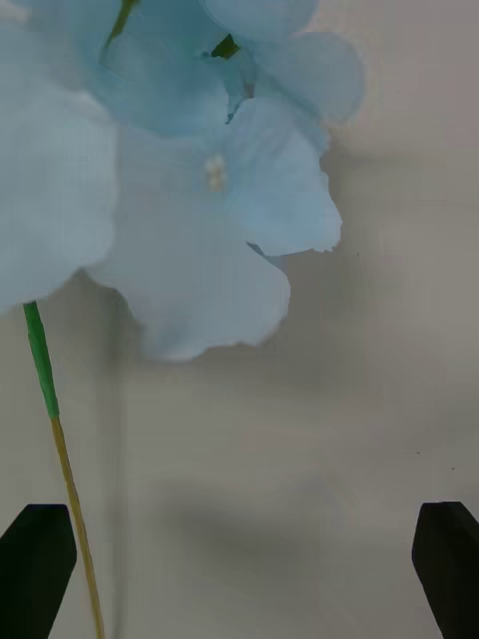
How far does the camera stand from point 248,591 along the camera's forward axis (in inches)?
5.88

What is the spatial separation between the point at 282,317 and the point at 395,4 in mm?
92

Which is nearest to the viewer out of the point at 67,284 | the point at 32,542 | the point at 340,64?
the point at 32,542

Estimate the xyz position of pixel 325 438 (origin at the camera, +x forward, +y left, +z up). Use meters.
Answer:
(0.133, -0.031, -0.040)

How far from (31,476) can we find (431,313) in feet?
0.52

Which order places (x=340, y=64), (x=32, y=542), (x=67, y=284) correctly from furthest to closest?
1. (x=67, y=284)
2. (x=340, y=64)
3. (x=32, y=542)

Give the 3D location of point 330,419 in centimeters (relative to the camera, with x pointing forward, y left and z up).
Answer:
(13.1, -3.2, -3.3)

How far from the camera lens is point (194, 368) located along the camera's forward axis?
0.13m

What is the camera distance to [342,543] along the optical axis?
140 mm

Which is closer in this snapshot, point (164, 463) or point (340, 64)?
point (340, 64)

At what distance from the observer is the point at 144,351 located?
13.6 centimetres

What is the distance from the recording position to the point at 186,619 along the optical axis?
156mm

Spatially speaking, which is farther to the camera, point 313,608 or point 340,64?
point 313,608

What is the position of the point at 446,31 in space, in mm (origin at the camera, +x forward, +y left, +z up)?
(105, -57, 78)

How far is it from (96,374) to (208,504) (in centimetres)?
6.3

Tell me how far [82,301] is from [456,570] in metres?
0.13

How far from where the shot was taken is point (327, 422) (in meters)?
0.13

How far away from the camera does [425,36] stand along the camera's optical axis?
0.11 metres

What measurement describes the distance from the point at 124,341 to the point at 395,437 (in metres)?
0.10

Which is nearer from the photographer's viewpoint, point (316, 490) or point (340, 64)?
point (340, 64)

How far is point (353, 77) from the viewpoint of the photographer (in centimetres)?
11.1

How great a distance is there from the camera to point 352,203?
0.12 meters

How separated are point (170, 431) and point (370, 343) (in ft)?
0.25
